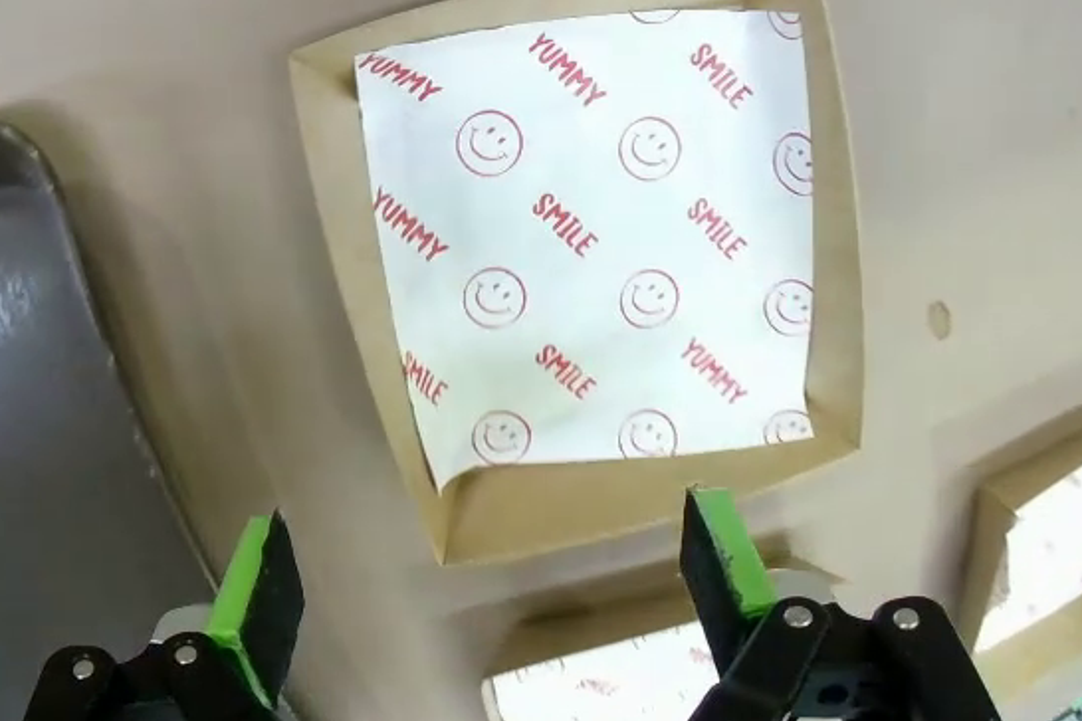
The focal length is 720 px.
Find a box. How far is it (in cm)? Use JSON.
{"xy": [480, 519], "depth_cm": 20.7}
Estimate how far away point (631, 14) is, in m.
0.19
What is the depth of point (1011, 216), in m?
0.22
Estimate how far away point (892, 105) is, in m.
0.20
